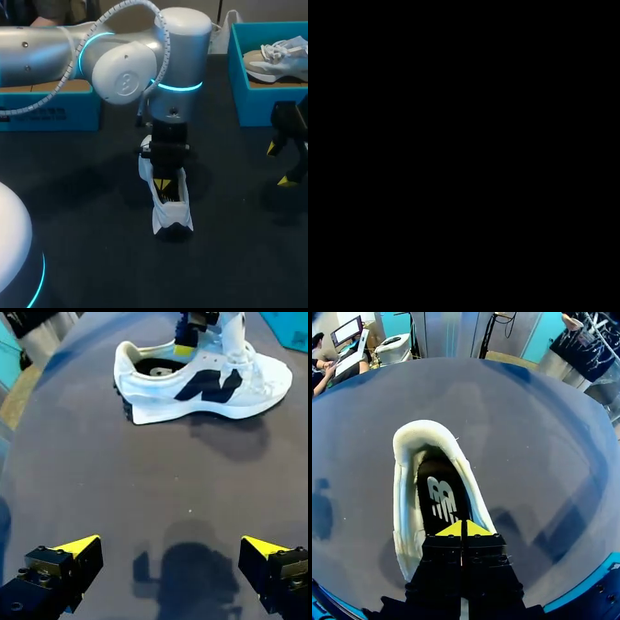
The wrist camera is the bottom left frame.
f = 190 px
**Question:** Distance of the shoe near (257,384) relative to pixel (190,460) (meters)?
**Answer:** approx 0.15 m

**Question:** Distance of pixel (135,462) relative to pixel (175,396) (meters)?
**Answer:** approx 0.11 m

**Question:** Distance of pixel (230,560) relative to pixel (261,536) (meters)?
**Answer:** approx 0.05 m

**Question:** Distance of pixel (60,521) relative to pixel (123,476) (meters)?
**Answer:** approx 0.13 m

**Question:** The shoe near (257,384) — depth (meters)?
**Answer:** 0.24 m from the camera.

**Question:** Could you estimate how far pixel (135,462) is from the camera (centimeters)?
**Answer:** It's 28 cm away.

